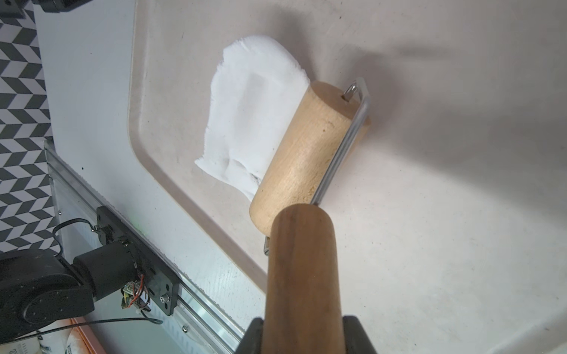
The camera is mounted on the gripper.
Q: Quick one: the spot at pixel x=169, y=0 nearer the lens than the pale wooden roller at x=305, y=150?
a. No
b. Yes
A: a.
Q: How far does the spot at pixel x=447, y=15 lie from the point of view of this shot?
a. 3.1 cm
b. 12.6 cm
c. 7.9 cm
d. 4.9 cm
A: b.
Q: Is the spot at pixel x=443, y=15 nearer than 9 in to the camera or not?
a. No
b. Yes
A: b.
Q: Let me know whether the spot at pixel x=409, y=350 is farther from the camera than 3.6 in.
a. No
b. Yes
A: b.
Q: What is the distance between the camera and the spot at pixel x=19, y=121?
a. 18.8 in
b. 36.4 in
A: a.
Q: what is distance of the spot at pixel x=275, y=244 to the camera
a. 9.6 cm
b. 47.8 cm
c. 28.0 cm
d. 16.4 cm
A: a.
